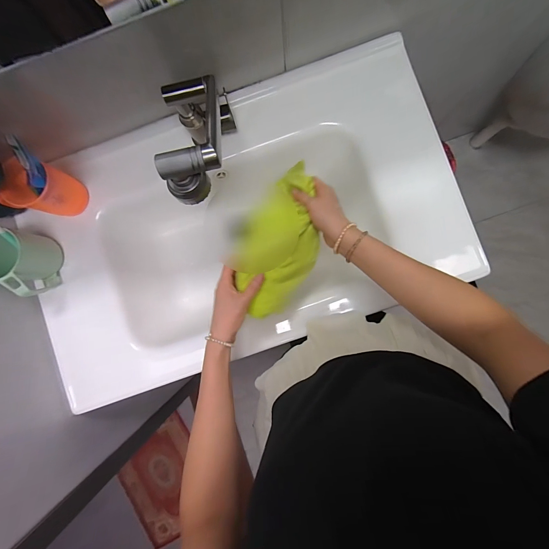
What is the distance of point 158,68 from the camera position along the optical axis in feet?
1.566

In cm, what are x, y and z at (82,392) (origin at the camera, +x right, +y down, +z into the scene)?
(-35.6, 21.9, 53.7)

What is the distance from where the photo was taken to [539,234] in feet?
4.550

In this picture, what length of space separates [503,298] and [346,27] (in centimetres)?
158.5

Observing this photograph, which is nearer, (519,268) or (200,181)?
(200,181)

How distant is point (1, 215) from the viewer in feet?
1.772

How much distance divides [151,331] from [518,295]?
1.760 m

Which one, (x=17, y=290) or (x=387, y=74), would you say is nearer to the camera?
(x=17, y=290)

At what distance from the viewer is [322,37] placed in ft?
1.592

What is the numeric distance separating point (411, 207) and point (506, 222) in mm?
1203

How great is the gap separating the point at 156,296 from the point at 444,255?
22.95 inches

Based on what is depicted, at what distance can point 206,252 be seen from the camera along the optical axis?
63.7cm

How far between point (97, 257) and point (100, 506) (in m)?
1.831

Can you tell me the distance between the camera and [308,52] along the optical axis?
499mm

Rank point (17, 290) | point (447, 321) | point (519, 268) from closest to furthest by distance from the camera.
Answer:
point (447, 321), point (17, 290), point (519, 268)

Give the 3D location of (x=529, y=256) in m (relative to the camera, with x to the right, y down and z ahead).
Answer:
(1.297, -0.091, 1.420)

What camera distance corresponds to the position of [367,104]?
53.8 centimetres

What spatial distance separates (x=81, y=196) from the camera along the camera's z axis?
0.537 m

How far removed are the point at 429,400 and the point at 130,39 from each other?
2.173 ft

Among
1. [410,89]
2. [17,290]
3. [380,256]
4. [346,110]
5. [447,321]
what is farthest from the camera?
[346,110]

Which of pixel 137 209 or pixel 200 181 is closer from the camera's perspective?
pixel 200 181

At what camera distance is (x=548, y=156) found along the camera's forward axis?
4.156 feet

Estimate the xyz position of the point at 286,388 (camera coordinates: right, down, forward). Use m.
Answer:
(0.016, 0.156, 0.391)
